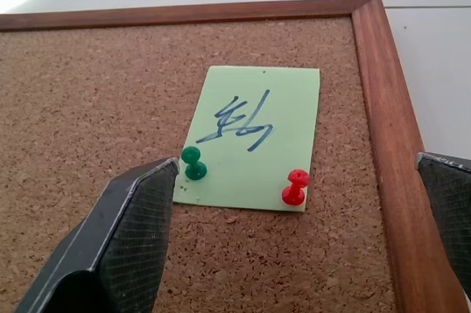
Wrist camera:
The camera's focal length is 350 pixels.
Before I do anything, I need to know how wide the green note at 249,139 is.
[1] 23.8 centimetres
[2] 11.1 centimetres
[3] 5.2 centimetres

3

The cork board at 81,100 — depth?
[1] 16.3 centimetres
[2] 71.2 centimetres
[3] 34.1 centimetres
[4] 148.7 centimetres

1

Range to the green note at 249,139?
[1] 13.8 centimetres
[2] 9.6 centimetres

1

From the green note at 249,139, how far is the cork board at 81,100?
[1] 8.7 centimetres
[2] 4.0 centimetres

1

